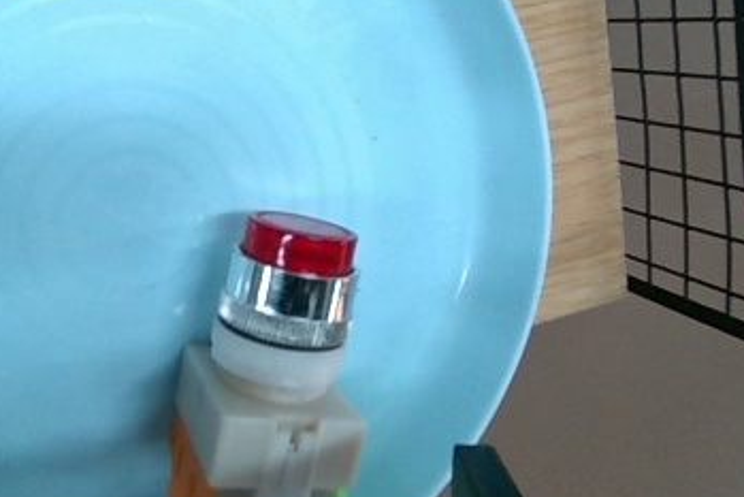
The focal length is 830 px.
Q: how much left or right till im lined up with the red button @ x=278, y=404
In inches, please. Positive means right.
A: +0.5
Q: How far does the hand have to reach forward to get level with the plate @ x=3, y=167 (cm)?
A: 1.1
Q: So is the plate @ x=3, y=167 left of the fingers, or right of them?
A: left
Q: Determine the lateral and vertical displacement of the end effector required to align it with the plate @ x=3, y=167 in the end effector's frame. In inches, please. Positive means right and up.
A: [-1.7, +2.3]
